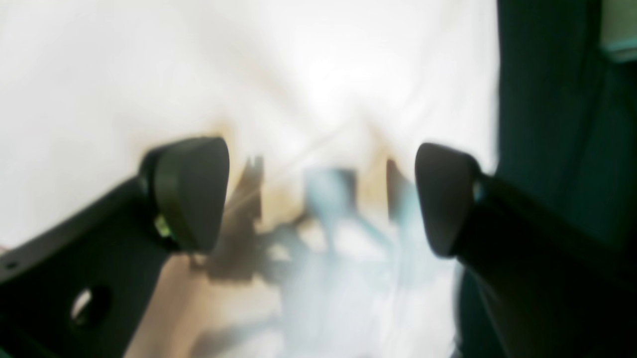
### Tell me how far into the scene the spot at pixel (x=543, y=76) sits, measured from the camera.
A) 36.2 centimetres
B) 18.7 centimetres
B)

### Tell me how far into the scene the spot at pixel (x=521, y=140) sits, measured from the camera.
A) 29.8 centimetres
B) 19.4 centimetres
B)

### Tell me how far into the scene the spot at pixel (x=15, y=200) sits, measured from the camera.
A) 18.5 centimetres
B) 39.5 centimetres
A)

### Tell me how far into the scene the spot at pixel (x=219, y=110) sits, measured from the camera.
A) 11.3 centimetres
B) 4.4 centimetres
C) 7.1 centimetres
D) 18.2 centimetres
D)

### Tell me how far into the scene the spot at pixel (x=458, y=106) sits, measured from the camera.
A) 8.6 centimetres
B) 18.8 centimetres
B)

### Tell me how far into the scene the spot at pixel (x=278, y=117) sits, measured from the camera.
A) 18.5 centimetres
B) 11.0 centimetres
A)

